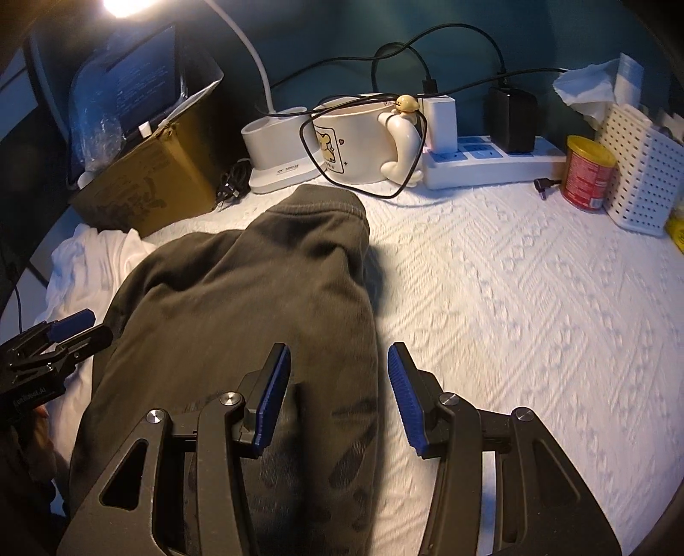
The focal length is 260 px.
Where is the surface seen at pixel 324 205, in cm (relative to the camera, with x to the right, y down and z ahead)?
(-0.9, -4.8, 16.5)

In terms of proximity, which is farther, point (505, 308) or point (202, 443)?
point (505, 308)

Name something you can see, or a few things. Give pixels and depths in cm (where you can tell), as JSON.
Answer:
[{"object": "cream mug", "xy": [351, 145], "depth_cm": 23.3}, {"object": "perforated white basket", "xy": [641, 170]}, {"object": "black cable", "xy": [310, 153]}]

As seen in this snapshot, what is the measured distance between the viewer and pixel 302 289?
0.527 feet

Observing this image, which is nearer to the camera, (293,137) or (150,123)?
(150,123)

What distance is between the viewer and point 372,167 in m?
0.25

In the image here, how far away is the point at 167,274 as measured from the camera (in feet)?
0.61

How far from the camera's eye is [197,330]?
0.17m

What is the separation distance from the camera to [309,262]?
0.17 meters

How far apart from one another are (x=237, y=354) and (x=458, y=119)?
0.30m

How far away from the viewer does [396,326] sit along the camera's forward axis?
156 millimetres

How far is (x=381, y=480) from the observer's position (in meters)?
0.10

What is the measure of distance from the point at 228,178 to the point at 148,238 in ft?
0.52

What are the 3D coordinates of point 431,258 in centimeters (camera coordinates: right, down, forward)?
(6.7, -1.6, 18.2)

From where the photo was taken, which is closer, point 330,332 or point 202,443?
point 202,443

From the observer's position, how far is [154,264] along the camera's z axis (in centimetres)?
18.3

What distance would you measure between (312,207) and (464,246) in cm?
11.4

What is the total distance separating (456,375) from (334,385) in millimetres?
67
